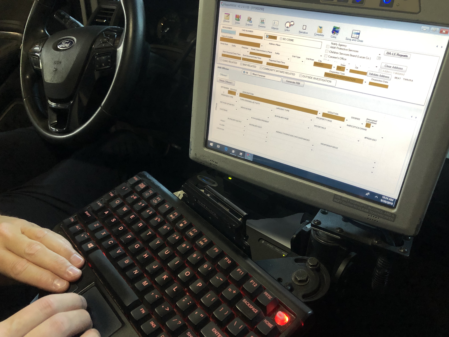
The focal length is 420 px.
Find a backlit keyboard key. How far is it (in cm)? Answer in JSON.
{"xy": [248, 310], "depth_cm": 42.2}
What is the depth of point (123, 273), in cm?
48.0
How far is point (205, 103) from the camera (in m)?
0.556
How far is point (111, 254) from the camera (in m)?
0.497
